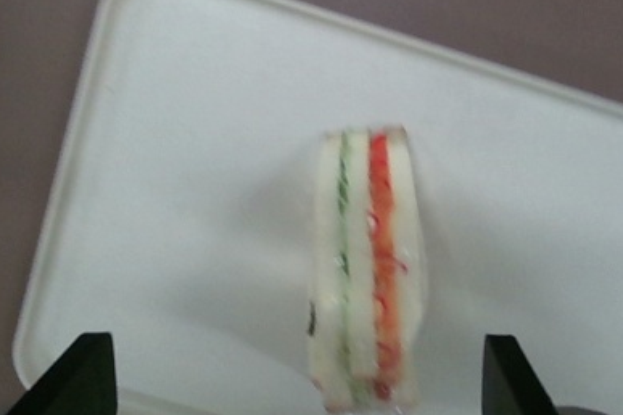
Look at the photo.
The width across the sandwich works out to 5.6 cm.
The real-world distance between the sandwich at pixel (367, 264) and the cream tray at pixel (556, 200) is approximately 12.7 cm.
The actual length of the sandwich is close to 14.7 cm.
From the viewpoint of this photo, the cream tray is 35.8 cm away.
